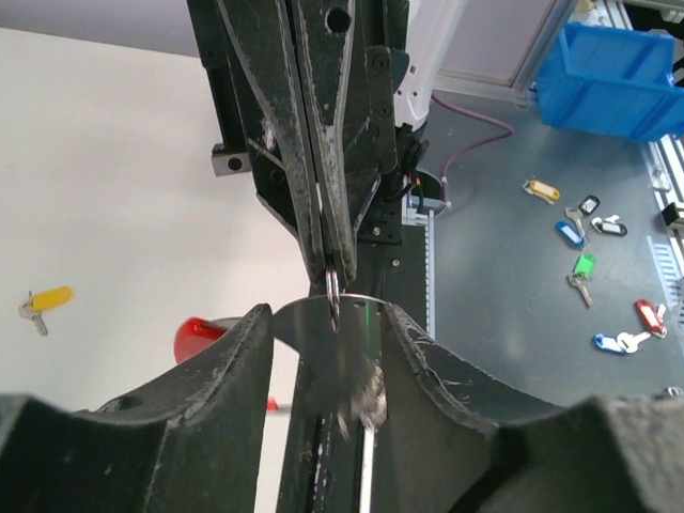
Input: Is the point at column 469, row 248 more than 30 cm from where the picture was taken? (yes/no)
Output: Yes
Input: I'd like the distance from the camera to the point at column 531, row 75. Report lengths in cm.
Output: 84.0 cm
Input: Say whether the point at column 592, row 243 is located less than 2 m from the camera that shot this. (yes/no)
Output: Yes
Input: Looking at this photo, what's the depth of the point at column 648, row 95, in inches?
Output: 28.7 in
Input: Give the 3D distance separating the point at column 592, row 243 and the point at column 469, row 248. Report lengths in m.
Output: 0.195 m
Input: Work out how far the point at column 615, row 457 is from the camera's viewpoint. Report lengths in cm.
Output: 3.2 cm
